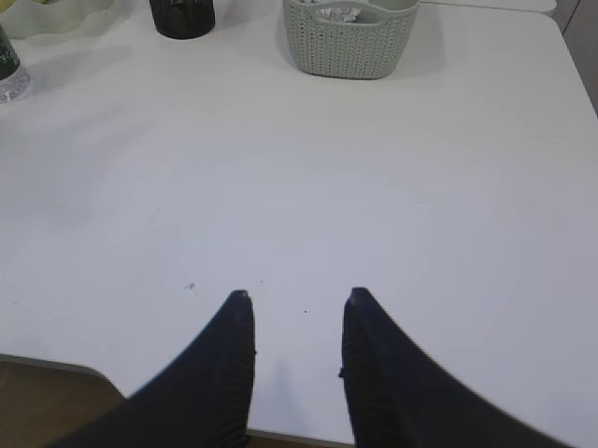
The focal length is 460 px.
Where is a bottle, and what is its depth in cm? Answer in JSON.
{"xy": [13, 74], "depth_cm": 50.1}
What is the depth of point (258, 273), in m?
0.377
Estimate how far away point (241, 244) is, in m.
0.394
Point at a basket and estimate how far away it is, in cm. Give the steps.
Location: (362, 49)
Edge pixels: (288, 39), (406, 39)
Size in pixels = 406 − 288 = 118 px
Actual size ≈ 13.2 cm
Distance from the camera = focal length × actual size / size in pixels = 460 × 13.2 / 118 = 51.5 cm
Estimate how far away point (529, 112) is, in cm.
51.2
